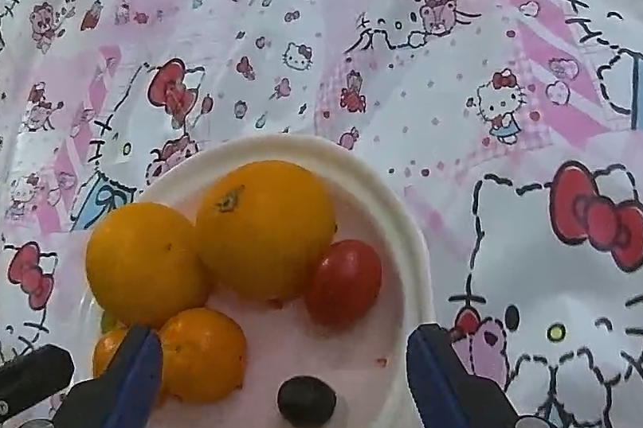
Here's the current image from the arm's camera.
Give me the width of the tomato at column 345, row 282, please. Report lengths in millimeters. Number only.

27

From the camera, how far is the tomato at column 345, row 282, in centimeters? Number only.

19.1

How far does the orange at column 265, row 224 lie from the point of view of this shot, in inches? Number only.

7.7

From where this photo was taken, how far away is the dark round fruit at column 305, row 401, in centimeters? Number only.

18.8

